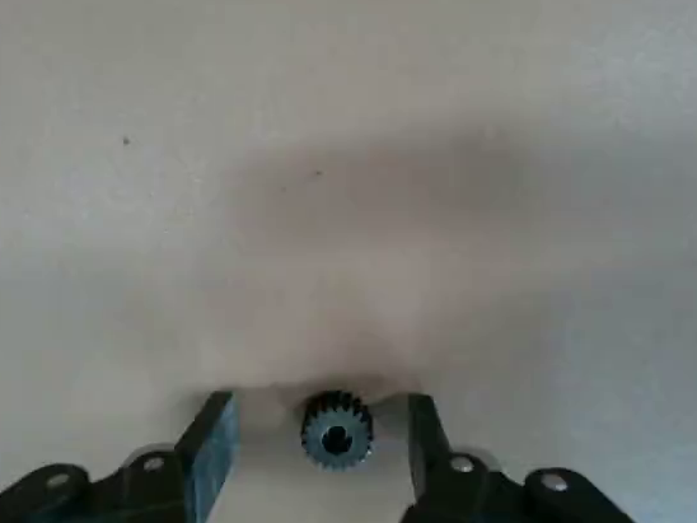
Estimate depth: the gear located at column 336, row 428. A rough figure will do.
0.15 m

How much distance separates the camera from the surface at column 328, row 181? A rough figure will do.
0.14 m

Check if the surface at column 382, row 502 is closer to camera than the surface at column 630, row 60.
no

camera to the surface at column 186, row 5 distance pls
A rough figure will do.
0.14 m

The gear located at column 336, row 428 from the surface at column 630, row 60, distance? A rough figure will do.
0.14 m

